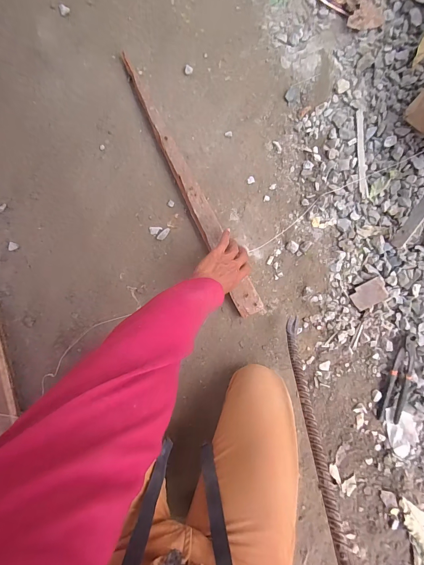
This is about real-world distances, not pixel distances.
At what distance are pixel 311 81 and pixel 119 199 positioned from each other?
50.1 centimetres

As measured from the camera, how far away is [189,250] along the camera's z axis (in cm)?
68.4

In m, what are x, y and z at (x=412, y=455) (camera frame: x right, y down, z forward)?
(0.486, 0.421, 0.726)

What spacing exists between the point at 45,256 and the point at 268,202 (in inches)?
20.28

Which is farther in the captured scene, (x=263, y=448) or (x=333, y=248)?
(x=333, y=248)

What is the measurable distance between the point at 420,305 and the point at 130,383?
2.277 feet

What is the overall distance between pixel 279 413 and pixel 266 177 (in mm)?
500

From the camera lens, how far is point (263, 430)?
548 millimetres

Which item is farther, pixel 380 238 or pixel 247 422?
pixel 380 238

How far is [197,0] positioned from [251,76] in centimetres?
19.9

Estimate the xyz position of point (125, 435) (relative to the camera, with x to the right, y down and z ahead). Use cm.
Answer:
(-5.7, 10.1, 19.6)

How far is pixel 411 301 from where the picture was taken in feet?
2.213

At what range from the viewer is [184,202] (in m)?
0.670

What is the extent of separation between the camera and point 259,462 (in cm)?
52.1

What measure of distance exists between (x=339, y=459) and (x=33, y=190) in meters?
0.950

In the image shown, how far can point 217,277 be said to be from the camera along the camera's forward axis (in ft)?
1.847

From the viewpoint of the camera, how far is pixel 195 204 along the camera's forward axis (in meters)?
0.643

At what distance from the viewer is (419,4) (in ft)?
2.100

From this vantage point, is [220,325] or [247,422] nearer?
[247,422]

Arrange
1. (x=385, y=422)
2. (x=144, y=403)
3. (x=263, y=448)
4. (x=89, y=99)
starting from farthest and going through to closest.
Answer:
(x=385, y=422), (x=89, y=99), (x=263, y=448), (x=144, y=403)

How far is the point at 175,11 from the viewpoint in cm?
65.5

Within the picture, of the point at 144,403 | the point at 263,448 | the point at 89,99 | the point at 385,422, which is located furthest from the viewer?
the point at 385,422

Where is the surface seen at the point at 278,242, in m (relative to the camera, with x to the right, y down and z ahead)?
(0.154, -0.093, 0.688)
